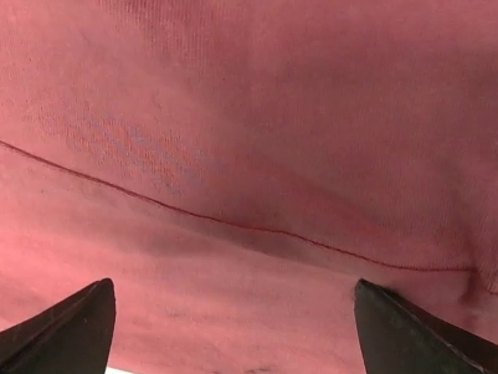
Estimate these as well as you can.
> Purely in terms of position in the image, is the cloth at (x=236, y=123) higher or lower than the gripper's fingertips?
higher
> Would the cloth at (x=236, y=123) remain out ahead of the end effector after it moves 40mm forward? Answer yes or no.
no
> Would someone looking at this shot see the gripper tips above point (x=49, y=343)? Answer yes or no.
yes
